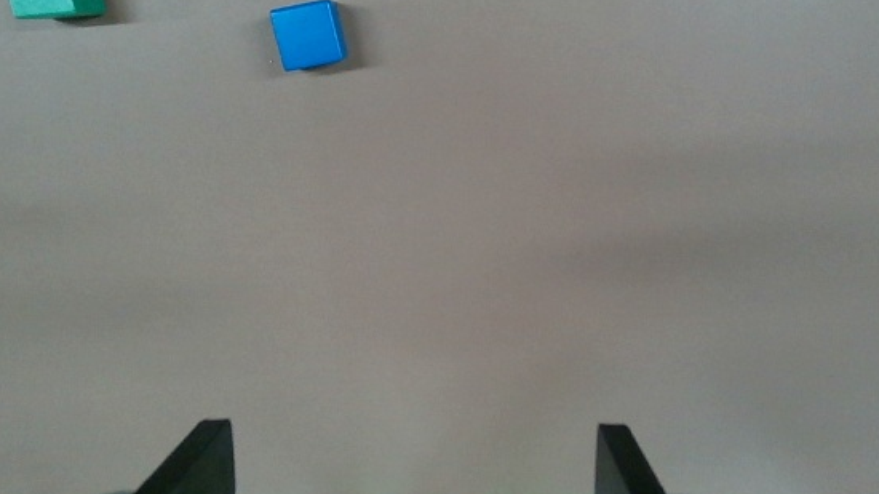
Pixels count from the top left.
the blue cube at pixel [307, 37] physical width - 5.5 centimetres
